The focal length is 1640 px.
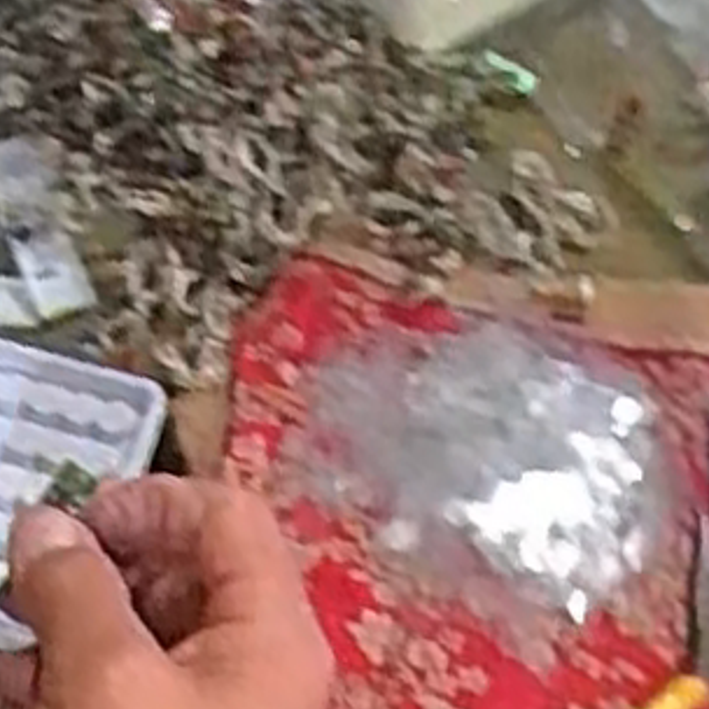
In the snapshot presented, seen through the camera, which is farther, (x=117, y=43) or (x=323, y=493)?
(x=117, y=43)

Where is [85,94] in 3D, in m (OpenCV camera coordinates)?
(-0.093, -0.089, 0.570)

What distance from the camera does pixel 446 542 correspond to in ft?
1.62

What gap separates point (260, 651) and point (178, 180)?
24.0 centimetres

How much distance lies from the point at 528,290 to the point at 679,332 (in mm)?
51

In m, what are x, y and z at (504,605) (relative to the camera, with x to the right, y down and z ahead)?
(0.045, 0.074, 0.484)

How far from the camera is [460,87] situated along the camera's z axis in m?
0.58

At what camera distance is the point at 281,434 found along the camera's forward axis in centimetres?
50.5

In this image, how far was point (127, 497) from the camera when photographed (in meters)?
0.38

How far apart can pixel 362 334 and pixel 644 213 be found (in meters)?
0.12

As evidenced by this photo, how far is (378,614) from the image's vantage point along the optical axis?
481mm

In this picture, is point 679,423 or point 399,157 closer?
point 679,423

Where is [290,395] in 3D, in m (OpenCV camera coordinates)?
(-0.020, 0.013, 0.514)

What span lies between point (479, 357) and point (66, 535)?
0.19 metres

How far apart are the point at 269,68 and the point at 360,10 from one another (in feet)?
0.14

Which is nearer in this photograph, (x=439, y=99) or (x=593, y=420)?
(x=593, y=420)

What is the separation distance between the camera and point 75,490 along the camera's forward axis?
0.38 metres

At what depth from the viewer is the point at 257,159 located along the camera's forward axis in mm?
548

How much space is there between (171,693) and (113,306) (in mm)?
232

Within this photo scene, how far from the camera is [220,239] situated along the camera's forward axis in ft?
1.80

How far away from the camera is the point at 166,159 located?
0.56m
